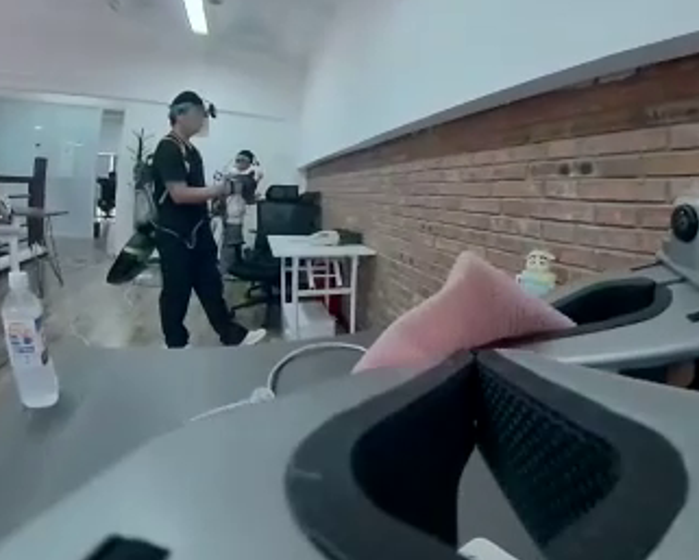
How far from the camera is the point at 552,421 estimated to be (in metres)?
0.07

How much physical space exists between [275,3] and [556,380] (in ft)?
14.47

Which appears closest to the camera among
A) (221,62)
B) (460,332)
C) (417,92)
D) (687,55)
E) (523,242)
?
(460,332)

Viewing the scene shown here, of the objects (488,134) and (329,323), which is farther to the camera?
(329,323)

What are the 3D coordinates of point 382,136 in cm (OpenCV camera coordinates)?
(14.8, -77.4, 169.1)

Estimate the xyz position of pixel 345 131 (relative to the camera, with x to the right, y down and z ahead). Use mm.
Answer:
(-77, -1078, 2331)

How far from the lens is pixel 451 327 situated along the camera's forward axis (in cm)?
11.4

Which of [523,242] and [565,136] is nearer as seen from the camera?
[565,136]

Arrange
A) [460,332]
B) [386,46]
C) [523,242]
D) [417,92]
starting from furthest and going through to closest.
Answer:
[386,46]
[417,92]
[523,242]
[460,332]

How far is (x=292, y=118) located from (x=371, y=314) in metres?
3.52

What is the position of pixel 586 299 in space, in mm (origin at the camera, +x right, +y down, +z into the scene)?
(100, 14, 121)

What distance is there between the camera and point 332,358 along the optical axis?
2.509ft

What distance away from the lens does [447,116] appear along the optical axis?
1.10m

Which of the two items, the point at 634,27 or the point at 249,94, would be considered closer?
the point at 634,27

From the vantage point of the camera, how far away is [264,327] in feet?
9.54

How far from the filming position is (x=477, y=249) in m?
1.14

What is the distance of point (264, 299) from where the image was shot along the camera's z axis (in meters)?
3.32

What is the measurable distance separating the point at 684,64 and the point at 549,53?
32.6 centimetres

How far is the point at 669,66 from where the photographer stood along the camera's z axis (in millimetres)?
367

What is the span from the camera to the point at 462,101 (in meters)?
0.93

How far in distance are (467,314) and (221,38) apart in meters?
5.52

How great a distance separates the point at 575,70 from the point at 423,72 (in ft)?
2.60

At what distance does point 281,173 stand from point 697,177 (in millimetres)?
4864
